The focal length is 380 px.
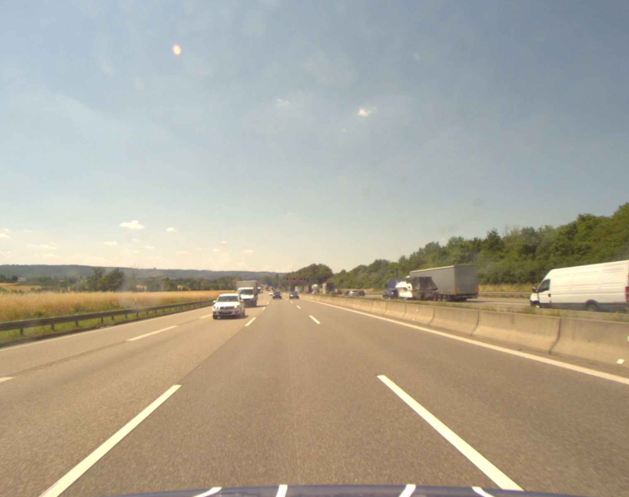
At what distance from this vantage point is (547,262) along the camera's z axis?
56.1m

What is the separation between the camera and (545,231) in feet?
227

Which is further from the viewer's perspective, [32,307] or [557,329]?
[32,307]

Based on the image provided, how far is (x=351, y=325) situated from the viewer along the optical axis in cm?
1758

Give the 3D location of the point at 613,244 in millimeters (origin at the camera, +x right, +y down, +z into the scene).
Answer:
(33497, 9, 46259)

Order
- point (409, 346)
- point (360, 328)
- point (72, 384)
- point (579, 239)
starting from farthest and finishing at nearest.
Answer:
point (579, 239)
point (360, 328)
point (409, 346)
point (72, 384)

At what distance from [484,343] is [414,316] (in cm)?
651

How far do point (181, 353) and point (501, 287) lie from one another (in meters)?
59.0

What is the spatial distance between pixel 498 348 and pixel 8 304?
21.4 m

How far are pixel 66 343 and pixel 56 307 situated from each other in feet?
30.5

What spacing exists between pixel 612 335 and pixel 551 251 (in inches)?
2323

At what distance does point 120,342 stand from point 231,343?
4.50m

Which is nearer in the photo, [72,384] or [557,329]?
[72,384]

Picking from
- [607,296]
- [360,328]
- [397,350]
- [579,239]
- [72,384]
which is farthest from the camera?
[579,239]

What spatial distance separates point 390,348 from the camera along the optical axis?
1050cm

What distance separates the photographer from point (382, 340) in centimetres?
1205

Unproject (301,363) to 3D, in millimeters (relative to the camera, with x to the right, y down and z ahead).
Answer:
(-358, 2727, 8623)

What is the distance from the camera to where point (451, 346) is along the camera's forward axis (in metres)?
10.7

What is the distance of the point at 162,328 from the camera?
18.4m

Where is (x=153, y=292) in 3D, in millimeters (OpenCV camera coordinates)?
(-18839, 5200, 41827)

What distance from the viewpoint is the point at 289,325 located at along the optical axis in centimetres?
1845

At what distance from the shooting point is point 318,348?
10594mm

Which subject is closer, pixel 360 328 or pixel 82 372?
pixel 82 372
